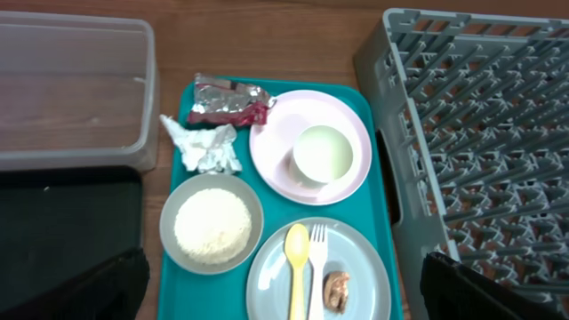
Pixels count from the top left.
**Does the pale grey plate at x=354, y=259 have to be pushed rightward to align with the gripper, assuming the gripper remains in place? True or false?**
False

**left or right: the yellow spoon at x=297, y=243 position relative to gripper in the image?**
Right

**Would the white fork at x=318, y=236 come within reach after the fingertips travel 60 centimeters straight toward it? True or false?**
True

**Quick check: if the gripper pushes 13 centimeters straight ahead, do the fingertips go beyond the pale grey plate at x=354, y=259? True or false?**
False

